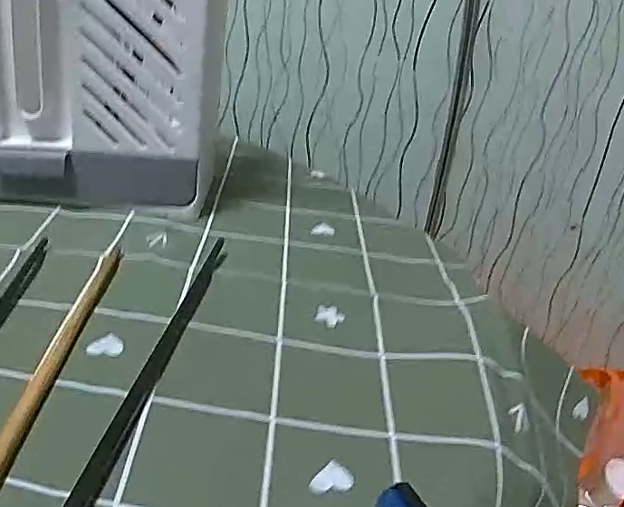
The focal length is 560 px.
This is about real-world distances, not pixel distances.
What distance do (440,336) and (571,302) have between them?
0.471 m

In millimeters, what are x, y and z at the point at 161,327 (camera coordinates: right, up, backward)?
(-67, -33, -240)

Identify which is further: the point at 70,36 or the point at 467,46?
the point at 467,46

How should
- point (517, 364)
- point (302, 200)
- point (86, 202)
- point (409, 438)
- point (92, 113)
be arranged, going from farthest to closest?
point (302, 200), point (86, 202), point (92, 113), point (517, 364), point (409, 438)

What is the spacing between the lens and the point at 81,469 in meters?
0.166

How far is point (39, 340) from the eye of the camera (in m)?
0.217

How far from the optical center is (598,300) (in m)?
0.644

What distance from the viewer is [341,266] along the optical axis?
0.320m

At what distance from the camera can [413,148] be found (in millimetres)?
644

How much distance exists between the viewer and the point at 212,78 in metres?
0.321

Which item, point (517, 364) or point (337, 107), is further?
point (337, 107)

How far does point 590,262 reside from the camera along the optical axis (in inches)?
24.74

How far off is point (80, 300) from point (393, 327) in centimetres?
15.3

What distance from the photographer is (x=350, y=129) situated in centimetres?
65.4

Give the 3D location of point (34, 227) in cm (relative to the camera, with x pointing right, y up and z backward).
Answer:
(-16.2, 1.9, -30.2)

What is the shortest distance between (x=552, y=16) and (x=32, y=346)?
1.908ft

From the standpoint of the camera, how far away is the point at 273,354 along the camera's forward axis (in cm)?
24.1

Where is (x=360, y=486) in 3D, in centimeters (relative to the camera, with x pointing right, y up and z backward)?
(2.0, -8.1, -18.5)

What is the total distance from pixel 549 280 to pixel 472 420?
486 mm

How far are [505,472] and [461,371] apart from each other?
2.14 inches

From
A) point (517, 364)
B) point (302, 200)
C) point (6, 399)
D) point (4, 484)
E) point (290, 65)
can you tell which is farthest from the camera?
point (290, 65)

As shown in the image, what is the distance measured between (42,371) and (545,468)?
236mm

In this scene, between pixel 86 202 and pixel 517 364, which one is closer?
pixel 517 364
